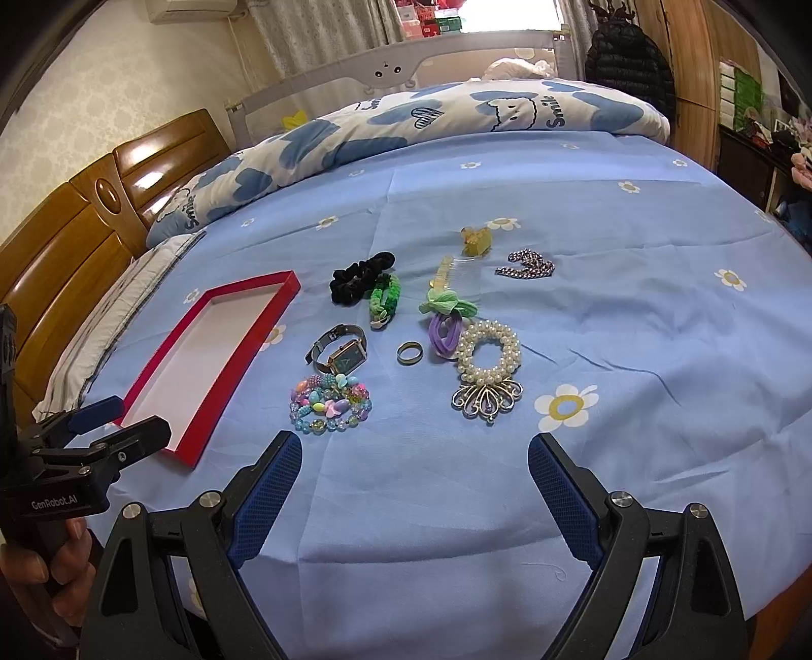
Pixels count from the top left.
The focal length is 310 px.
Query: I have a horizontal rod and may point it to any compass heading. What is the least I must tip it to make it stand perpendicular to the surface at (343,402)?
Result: 82 degrees
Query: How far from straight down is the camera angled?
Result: 50 degrees
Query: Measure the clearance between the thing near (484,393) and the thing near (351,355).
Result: 85 millimeters
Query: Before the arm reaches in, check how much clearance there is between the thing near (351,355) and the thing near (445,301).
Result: 60 millimeters
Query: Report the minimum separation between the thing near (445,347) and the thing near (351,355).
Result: 63 millimeters
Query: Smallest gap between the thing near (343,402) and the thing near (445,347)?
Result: 65 millimeters
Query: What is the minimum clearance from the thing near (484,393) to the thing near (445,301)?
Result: 13 millimeters
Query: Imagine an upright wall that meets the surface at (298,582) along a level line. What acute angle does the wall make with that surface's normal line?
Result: 0 degrees
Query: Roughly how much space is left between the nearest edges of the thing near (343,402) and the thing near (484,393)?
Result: 65 millimeters
